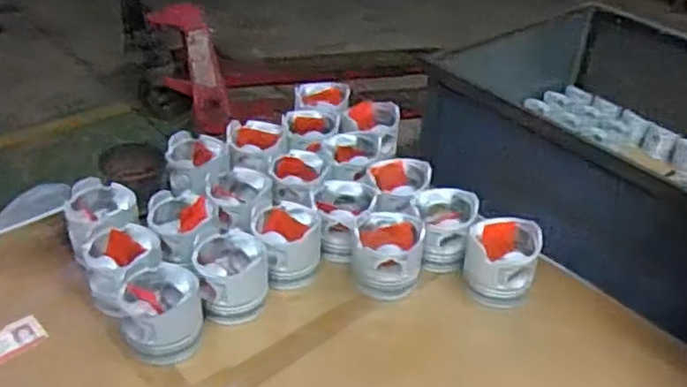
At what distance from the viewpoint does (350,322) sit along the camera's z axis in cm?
91.0

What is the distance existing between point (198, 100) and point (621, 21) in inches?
61.46

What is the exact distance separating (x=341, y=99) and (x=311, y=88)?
0.057 metres

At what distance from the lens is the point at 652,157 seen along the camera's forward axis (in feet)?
7.391

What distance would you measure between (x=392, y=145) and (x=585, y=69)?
1512 millimetres

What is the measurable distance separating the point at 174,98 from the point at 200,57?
19.6 cm

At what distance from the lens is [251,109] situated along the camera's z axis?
268.3 centimetres

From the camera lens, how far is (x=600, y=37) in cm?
236.6

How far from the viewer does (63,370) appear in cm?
83.4

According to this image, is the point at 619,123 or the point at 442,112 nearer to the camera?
the point at 442,112

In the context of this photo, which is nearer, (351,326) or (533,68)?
(351,326)

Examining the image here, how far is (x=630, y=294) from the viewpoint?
1.683 meters

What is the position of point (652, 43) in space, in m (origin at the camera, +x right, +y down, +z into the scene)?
(1.006, -0.488, 2.282)

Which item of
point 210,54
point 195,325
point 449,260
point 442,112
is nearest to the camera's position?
point 195,325

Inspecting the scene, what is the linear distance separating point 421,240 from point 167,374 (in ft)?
1.164

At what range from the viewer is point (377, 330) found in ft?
2.958

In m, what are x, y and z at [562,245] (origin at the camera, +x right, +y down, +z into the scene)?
(0.573, 0.135, 1.836)

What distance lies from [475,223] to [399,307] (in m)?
0.152

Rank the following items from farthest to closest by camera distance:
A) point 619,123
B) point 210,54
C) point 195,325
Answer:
point 210,54 → point 619,123 → point 195,325

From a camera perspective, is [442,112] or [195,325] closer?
[195,325]

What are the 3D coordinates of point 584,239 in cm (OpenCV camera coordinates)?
(61.3, 11.6, 178.5)

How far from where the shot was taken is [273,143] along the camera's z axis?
1.096 m

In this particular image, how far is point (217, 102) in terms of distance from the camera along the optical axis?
2.669 metres
